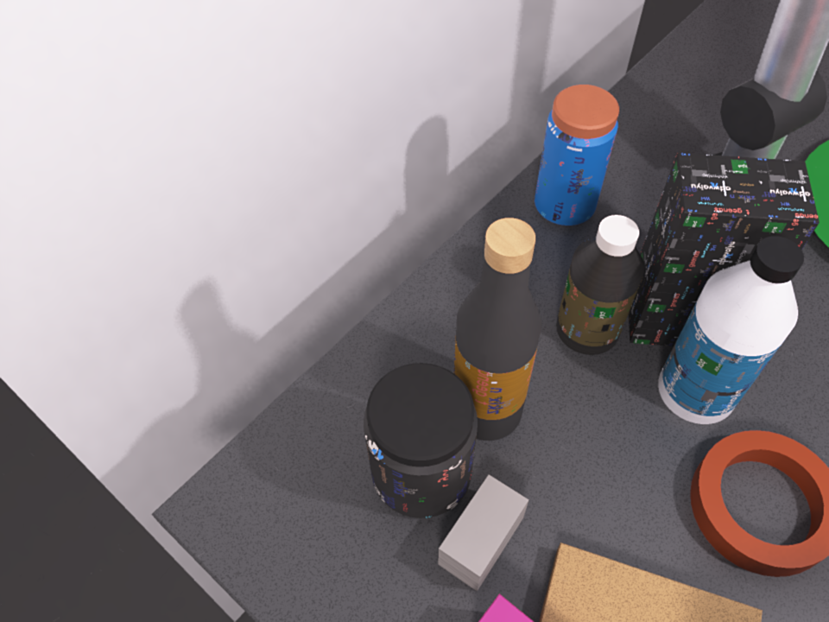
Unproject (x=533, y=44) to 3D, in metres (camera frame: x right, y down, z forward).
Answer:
(0.153, -0.343, 0.993)

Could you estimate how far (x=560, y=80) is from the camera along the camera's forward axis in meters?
1.123

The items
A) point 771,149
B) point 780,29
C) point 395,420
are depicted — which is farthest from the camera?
point 771,149

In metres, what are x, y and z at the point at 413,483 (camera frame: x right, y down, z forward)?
(-0.001, 0.121, 0.542)

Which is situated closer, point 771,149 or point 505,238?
point 505,238

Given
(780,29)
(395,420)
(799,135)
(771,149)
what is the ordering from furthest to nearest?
(799,135) > (771,149) > (780,29) > (395,420)

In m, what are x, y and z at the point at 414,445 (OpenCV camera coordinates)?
(0.000, 0.090, 0.519)

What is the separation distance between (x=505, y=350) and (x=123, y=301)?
1.131 ft

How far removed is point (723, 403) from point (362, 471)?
295mm

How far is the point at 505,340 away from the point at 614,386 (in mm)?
192

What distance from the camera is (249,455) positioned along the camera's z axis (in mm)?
639

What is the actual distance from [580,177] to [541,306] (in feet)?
0.404

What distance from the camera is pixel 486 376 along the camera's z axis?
553 mm

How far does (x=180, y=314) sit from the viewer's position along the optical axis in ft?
2.422

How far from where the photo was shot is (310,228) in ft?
2.720

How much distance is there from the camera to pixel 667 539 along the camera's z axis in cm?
59.5

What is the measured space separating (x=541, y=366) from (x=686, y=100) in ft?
1.287

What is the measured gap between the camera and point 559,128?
677mm

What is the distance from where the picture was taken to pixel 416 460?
515mm

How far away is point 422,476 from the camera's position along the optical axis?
20.86 inches

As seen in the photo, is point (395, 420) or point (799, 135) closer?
point (395, 420)

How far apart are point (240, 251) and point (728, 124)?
0.470 meters
